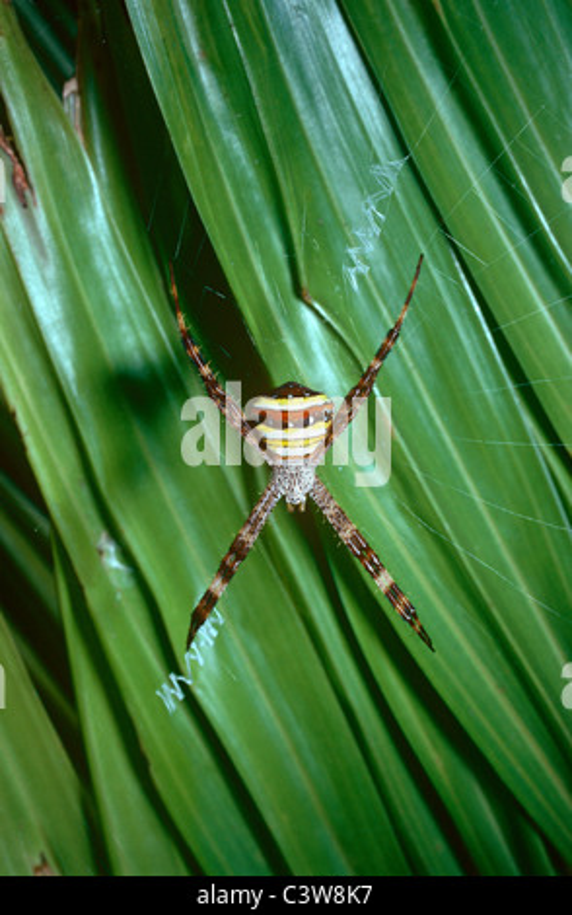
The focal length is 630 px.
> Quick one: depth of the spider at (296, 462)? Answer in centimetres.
8.6 cm.
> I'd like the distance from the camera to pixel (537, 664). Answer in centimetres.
8.4 cm.
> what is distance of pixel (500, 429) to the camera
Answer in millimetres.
84 mm.
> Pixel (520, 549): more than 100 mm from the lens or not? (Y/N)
N.
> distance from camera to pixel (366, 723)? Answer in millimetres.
88 mm.
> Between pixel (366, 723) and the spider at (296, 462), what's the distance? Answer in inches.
1.5 in.
